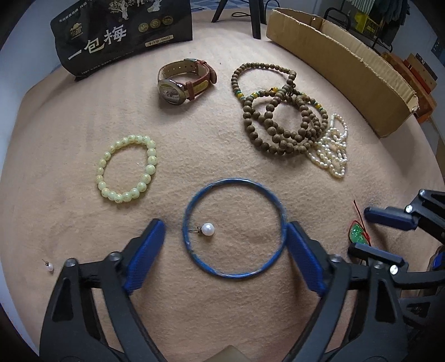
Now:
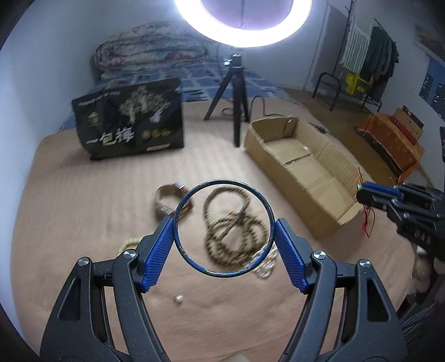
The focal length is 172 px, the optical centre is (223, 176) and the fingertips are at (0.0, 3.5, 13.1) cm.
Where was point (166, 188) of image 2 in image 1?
[173, 67]
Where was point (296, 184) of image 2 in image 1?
[351, 56]
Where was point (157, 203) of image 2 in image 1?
[160, 83]
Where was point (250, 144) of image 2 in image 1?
[277, 28]
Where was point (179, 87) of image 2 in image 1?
out of view
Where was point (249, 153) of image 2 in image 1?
[276, 41]
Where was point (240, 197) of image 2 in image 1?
[279, 75]
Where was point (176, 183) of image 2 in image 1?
[186, 58]
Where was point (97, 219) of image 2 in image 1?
[74, 134]
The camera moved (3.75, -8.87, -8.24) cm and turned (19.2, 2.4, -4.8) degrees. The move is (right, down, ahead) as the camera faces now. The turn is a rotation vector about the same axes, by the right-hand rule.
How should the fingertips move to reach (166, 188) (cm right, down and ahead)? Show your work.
In image 1: (173, 67)
Lens distortion: too large to triangulate
Depth ~ 27.2 cm
Right of the camera ~ -9.3 cm
Down from the camera ~ 2.1 cm
From the fingertips = (right, down, depth) - fingertips = (-9.3, 2.1, 27.2) - (0.0, 3.5, 13.1) = (-9.3, -1.4, 14.1) cm
Would the fingertips close on that exact spot? no
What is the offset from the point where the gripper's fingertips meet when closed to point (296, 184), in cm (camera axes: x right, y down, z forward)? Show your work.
In image 1: (351, 56)
Lens distortion: too large to triangulate
Depth ~ 24.6 cm
Right of the camera ~ 11.3 cm
Down from the camera ~ 1.2 cm
From the fingertips = (right, down, depth) - fingertips = (11.3, 1.2, 24.6) - (0.0, 3.5, 13.1) = (11.3, -2.3, 11.5) cm
Would the fingertips close on that exact spot? no
